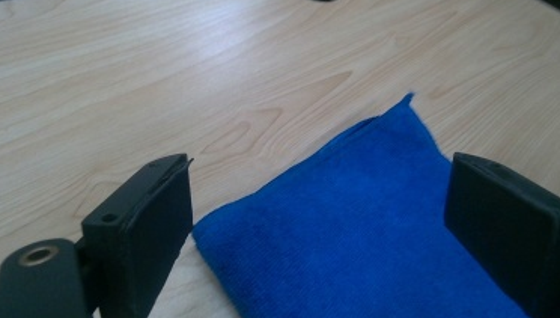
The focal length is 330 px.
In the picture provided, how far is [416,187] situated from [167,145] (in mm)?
147

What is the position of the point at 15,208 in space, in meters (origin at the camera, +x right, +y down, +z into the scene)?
(-0.124, 0.023, 0.154)

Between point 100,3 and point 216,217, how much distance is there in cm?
20.7

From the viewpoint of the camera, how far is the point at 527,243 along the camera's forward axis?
0.066m

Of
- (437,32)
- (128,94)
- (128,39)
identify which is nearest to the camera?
(128,94)

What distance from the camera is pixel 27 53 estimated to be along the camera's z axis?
209 mm

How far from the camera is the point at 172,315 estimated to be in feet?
0.459

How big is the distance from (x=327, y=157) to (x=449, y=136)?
0.330ft

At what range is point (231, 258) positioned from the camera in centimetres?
14.6

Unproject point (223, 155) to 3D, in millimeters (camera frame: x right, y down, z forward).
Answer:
(-32, -2, 189)

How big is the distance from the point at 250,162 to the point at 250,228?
0.048 metres

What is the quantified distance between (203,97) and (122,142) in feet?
0.188

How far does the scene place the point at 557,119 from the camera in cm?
25.9

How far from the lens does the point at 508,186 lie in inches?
2.84

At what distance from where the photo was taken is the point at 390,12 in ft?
1.020

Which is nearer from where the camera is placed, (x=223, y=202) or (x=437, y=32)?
(x=223, y=202)

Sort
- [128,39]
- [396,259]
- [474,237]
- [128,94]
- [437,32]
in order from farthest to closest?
[437,32] → [128,39] → [128,94] → [396,259] → [474,237]

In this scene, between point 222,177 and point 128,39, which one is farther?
point 128,39

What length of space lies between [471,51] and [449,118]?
0.103 m

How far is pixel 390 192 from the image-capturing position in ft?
0.616

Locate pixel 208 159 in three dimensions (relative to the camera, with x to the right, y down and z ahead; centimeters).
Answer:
(-4.1, 0.0, 18.6)

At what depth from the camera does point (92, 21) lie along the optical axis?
0.235 m

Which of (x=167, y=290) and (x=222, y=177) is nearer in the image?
(x=167, y=290)
